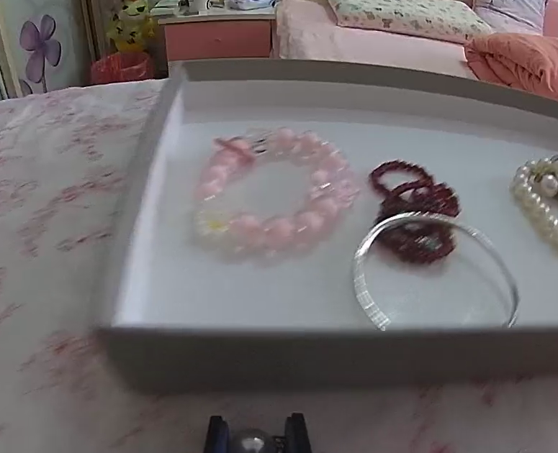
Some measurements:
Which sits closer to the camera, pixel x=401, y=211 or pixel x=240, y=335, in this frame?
Pixel x=240, y=335
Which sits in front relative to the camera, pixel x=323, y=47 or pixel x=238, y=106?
Pixel x=238, y=106
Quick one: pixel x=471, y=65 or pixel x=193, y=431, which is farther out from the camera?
Pixel x=471, y=65
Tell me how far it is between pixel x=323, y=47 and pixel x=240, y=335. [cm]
141.1cm
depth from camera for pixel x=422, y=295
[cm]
16.6cm
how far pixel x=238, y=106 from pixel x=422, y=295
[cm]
16.9cm
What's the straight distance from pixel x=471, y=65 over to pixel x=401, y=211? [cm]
142.6cm
